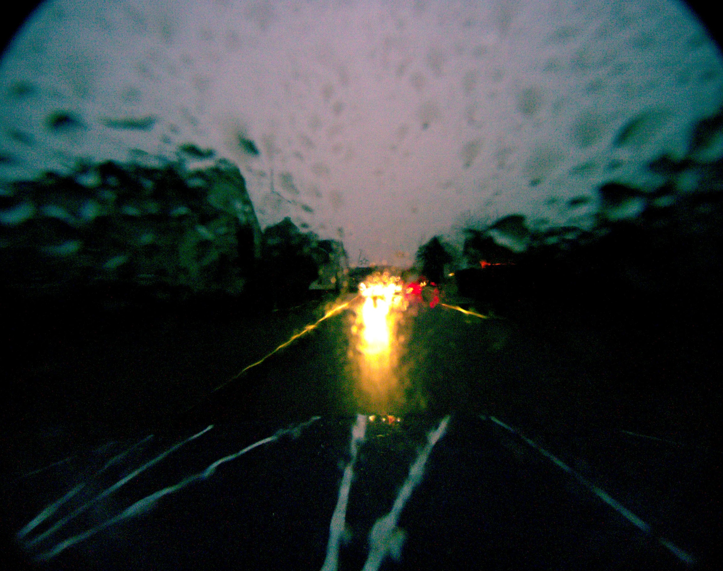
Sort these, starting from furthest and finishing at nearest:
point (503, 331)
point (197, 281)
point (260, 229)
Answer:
point (260, 229), point (197, 281), point (503, 331)

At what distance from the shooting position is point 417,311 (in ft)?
52.5

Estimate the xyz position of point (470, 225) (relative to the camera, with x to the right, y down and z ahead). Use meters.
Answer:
(13.69, -7.97, 32.19)

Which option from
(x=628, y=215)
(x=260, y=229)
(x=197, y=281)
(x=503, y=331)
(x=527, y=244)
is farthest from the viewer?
(x=527, y=244)

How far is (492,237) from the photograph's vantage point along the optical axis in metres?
34.4

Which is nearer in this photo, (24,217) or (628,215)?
(628,215)

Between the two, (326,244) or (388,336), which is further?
(326,244)

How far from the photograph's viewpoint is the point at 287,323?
11.1m

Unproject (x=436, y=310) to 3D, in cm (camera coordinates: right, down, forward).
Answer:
(496, 146, 1707)

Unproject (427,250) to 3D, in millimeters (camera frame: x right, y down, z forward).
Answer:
(19520, -11474, 77013)

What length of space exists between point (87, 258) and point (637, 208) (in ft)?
85.2

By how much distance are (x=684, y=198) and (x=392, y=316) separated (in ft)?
44.3

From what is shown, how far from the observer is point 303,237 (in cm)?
3550

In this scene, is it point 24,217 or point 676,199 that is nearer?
point 676,199

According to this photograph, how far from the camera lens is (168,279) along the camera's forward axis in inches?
508

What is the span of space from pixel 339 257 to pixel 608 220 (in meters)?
42.7

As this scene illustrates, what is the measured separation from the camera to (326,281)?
48.1 metres

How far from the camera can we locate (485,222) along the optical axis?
109 ft

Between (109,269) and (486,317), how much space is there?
62.4ft

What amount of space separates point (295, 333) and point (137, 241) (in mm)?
10575

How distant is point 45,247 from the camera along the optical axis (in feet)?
43.4

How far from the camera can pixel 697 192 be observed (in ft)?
33.7

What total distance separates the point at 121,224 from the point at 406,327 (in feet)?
47.9
